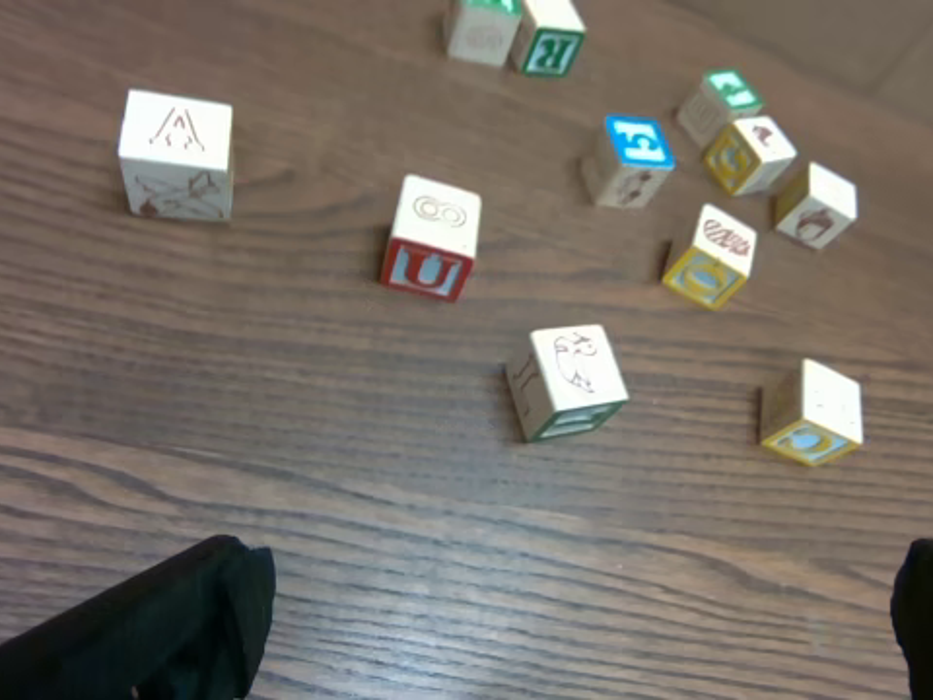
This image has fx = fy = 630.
What's the straight-line gap from fingertip to the white-faced cube at (817, 203)? Round it.
Roughly 12 inches.
Is the owl cube at (813, 407) right of the gripper or left of it?
Right.
How far does the hand have to reach forward to get level with the owl cube at (813, 407)? Round it.
Roughly 6 inches.
